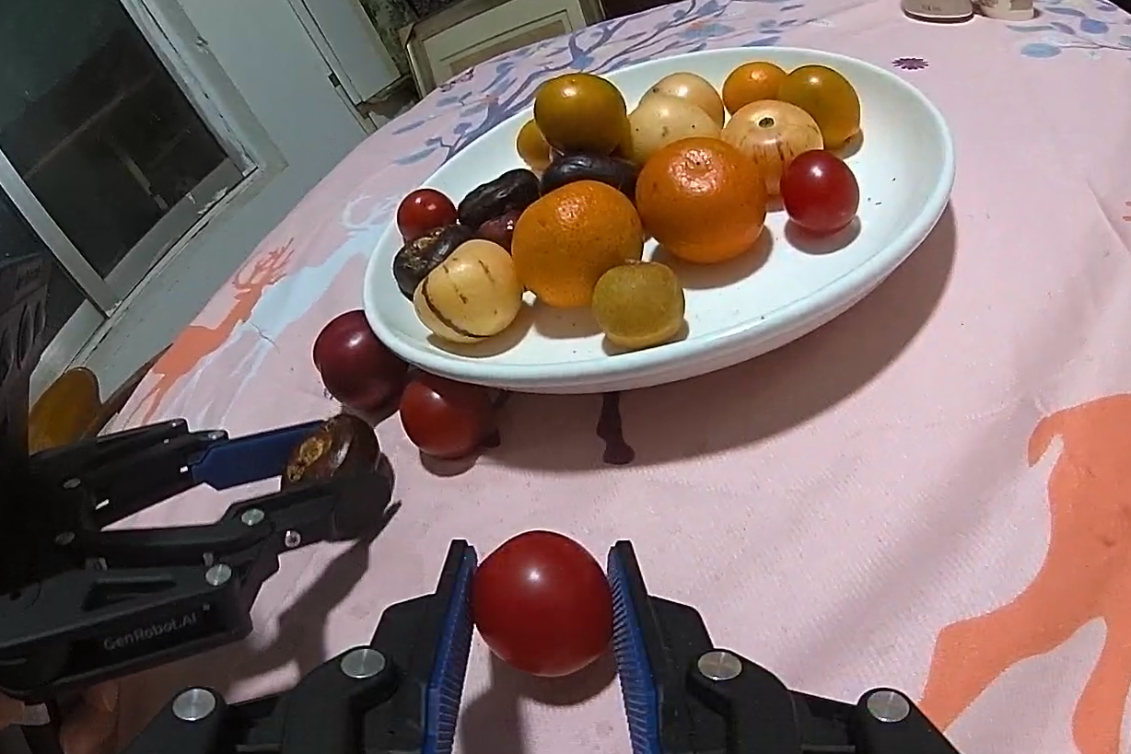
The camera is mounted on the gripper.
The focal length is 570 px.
If the white oval plate at (910,158) gets towed away from the middle of the image, which side goes last, right or left?
A: right
B: left
Answer: B
Assuming they are the same real size, which would fill less of this camera's frame, the tomato at (542,599) or the yellow fruit at (583,229)?
A: the yellow fruit
B: the tomato
Answer: A
